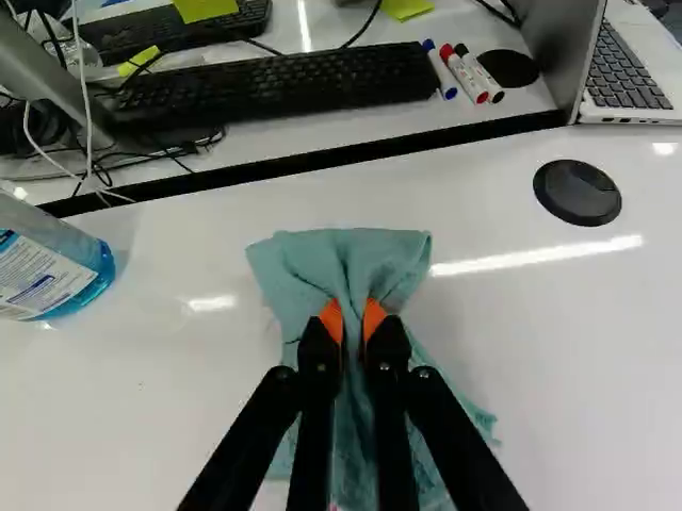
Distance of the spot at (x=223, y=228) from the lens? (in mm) It's 293 mm away.
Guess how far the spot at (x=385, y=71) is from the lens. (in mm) I'd say 335 mm.
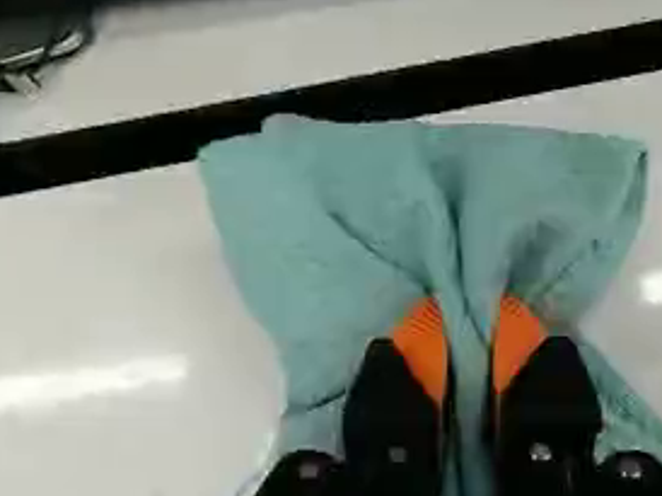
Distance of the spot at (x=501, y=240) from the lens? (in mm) It's 149 mm away.
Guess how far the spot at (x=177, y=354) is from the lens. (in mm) I'd say 241 mm.
